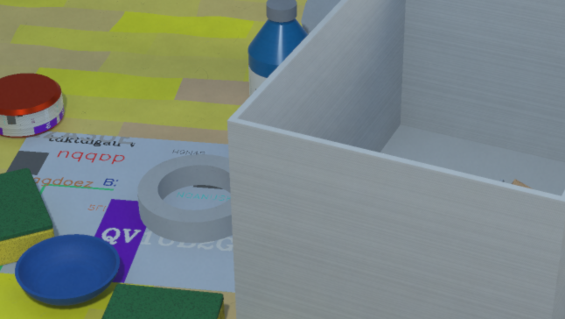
I'm trying to figure out if the bowl seen at (x=67, y=269) or the can seen at (x=22, y=105) is closer to the camera. Which?
Options: the bowl | the can
the bowl
How far into the scene is point (x=27, y=228), counting from the camera?
Options: 436.4 centimeters | 115.4 centimeters | 224.4 centimeters
115.4 centimeters
What is the direct line distance between the bowl seen at (x=67, y=269) and the can seen at (x=22, y=105)?
Options: 25.0 centimeters | 3.1 centimeters | 6.2 centimeters | 12.5 centimeters
25.0 centimeters
How far from the camera would you say point (x=295, y=12) is?
Options: 123.2 centimeters | 222.2 centimeters | 400.7 centimeters
123.2 centimeters
